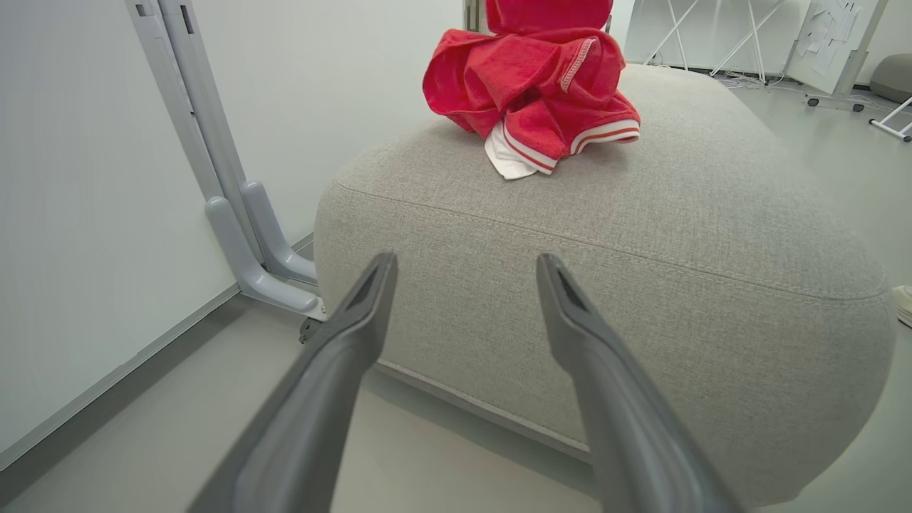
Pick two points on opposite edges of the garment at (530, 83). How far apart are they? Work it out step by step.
True size ~ 19.4 cm
Endpoints: (431, 108), (624, 61)
Apparent size = sqrt((624 - 431)**2 + (108 - 61)**2) = 199 px
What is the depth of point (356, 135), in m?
0.81
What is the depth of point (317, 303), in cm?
59.4
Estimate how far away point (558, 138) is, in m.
0.32
